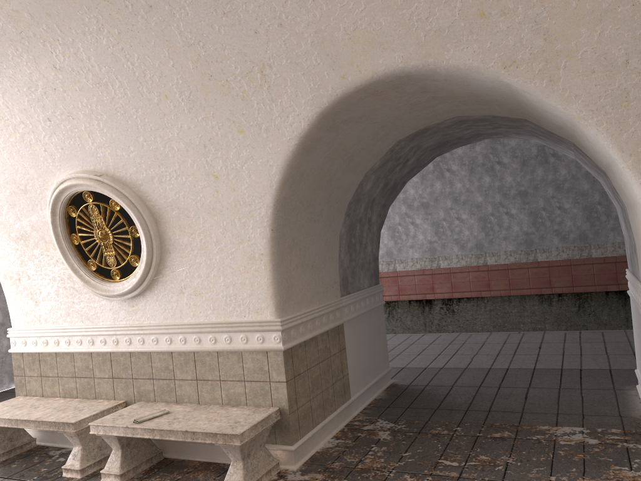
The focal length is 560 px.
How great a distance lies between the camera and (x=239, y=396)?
15.5ft

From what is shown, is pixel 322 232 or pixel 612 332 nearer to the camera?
pixel 322 232

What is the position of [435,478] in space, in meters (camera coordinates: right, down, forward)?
(0.85, 1.76, 4.12)

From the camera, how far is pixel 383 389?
6545 millimetres

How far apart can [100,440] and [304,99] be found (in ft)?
11.8

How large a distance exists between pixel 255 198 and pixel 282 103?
0.84 meters

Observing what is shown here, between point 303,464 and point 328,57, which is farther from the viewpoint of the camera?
point 303,464

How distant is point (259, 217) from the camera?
4414mm

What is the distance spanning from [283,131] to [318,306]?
1.86 m

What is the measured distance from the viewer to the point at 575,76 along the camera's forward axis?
3195 mm

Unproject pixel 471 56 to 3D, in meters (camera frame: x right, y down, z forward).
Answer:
(0.90, -1.10, 3.31)

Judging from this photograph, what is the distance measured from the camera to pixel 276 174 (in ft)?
13.8

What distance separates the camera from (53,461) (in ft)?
17.2

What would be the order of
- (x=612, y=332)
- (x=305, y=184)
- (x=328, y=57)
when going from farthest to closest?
1. (x=612, y=332)
2. (x=305, y=184)
3. (x=328, y=57)

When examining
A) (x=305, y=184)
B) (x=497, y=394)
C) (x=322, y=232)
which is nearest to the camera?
(x=305, y=184)

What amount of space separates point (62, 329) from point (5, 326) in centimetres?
397

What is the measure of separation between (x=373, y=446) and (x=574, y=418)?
1874mm

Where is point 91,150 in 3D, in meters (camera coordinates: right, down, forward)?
(-1.94, -0.76, 4.68)

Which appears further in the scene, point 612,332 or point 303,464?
point 612,332

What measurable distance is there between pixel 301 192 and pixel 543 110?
1923mm

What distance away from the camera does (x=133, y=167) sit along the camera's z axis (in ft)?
15.2

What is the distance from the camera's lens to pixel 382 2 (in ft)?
10.6

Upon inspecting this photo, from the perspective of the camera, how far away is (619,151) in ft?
10.8
